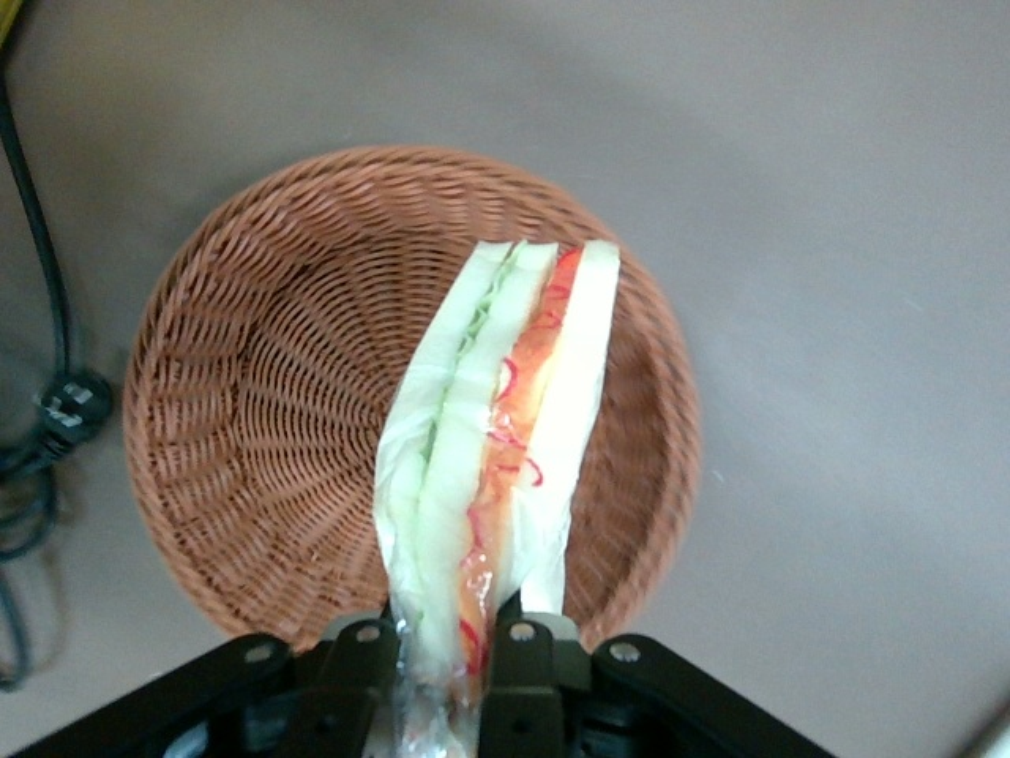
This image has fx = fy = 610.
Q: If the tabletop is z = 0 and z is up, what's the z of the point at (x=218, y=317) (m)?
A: 0.031 m.
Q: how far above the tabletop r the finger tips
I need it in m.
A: 0.199 m.
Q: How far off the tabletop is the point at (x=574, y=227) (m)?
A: 0.056 m.
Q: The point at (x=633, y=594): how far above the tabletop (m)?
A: 0.060 m.
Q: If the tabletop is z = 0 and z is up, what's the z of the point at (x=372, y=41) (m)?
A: 0.000 m.
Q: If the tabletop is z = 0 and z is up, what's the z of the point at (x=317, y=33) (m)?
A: 0.000 m.
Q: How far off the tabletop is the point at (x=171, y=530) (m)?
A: 0.053 m.
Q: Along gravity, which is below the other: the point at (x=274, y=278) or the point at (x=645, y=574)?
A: The point at (x=274, y=278).
